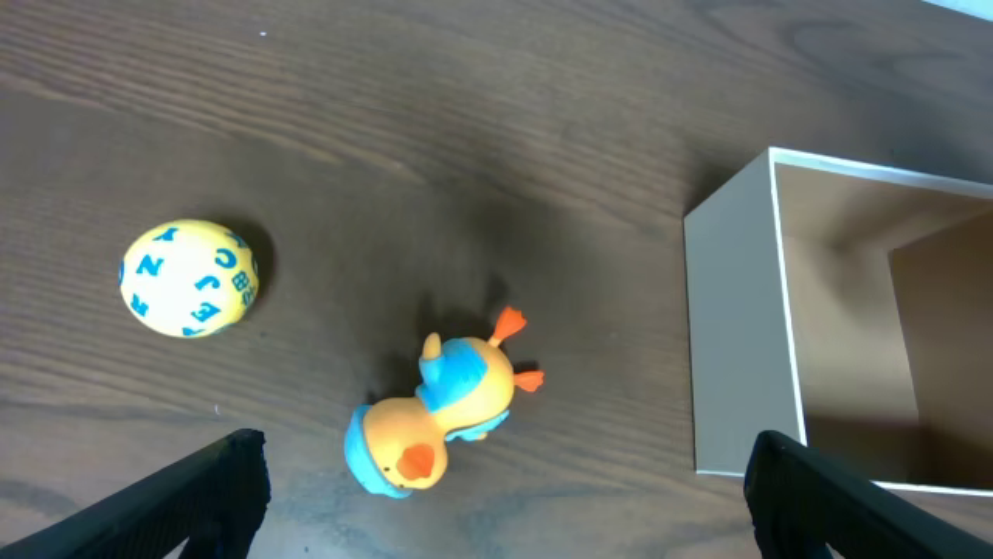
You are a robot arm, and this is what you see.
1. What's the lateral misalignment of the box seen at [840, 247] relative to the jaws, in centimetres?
Right by 27.2 centimetres.
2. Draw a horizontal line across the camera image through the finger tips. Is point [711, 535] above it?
No.
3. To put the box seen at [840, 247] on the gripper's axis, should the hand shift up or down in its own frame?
Down.
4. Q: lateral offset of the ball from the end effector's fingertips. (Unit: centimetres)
Left by 15.8 centimetres.
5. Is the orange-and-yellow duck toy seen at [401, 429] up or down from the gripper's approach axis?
Down.
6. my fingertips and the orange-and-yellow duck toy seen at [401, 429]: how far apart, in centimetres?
17.7 centimetres.
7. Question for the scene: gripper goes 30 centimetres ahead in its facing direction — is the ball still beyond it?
No.
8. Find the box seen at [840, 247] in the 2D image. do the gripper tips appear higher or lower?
Lower.
